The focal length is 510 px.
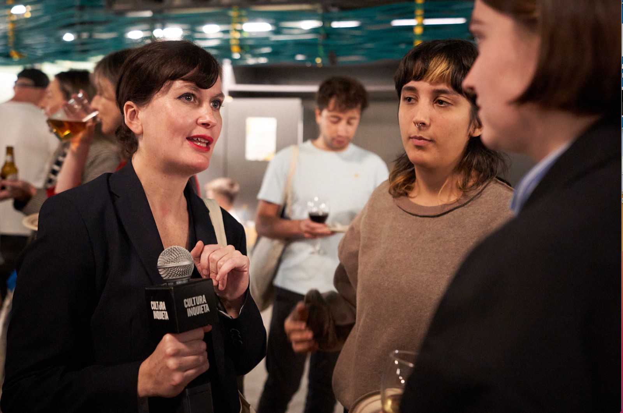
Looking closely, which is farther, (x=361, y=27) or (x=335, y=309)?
(x=361, y=27)

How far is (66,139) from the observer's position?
8.17 ft

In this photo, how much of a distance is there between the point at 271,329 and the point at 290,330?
114cm

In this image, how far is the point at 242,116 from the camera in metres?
4.88

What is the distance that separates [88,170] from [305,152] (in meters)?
1.21

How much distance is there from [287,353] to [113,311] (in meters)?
1.73

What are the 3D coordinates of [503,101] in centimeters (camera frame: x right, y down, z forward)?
(28, -15, 75)

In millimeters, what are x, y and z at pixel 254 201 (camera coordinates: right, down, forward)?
(-544, -45, 4941)

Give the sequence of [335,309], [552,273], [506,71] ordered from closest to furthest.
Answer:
1. [552,273]
2. [506,71]
3. [335,309]

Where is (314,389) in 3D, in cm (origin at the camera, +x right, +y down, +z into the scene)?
(1, 95, 267)

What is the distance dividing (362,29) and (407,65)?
261cm

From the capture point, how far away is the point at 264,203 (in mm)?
3020

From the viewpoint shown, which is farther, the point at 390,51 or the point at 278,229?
the point at 390,51

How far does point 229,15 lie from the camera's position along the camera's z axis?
13.7ft

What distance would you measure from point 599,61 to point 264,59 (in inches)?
155

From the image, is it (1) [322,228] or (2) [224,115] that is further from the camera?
(2) [224,115]

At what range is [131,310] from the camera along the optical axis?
4.25 feet

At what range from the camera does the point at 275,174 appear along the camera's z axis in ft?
9.84

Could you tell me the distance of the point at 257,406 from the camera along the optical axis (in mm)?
2857

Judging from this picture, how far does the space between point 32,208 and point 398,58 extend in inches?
109

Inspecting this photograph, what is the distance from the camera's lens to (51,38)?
185 inches

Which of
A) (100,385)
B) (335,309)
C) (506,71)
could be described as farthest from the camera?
(335,309)

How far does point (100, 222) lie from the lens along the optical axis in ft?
4.31
